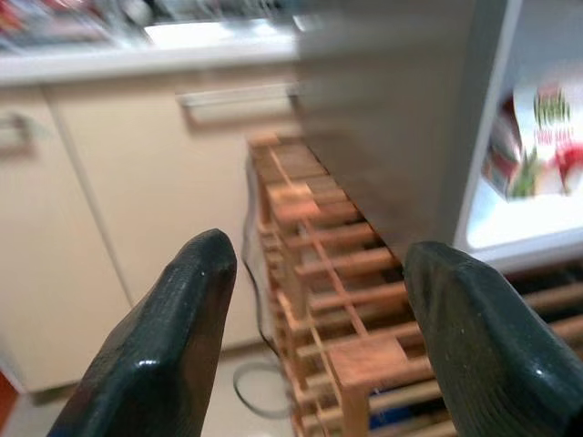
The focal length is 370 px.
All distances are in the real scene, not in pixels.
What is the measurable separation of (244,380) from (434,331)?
0.966 metres

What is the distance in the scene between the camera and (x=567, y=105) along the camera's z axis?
31.8 cm

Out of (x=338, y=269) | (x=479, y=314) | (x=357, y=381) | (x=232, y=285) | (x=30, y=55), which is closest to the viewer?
(x=479, y=314)

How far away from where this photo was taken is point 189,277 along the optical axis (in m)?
0.071

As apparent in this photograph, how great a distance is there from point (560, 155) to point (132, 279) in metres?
0.761

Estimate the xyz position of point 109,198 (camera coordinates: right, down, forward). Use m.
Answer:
(-0.341, -0.037, 0.679)

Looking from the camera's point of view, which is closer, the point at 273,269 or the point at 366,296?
the point at 366,296

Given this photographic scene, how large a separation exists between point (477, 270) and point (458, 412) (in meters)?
0.028

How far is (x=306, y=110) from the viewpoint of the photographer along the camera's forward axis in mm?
605

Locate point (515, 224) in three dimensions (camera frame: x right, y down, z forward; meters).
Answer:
(0.197, 0.006, 0.327)

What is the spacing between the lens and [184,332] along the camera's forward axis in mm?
61

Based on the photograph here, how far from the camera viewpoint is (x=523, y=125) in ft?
1.053

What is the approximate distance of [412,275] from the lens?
0.321ft

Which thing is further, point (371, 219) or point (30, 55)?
point (30, 55)

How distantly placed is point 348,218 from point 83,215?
0.523 m

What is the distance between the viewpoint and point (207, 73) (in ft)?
2.008

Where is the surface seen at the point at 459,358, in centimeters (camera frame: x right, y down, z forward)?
(3.2, 2.7, 7.1)

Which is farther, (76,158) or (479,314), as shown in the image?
(76,158)

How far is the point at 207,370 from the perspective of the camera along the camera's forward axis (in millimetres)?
73

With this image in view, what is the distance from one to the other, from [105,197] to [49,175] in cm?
9.4

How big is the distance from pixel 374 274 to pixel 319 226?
0.330 ft

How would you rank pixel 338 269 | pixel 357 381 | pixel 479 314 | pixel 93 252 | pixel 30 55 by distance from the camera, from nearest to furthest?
1. pixel 479 314
2. pixel 357 381
3. pixel 338 269
4. pixel 30 55
5. pixel 93 252

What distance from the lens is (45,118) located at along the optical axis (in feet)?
1.934
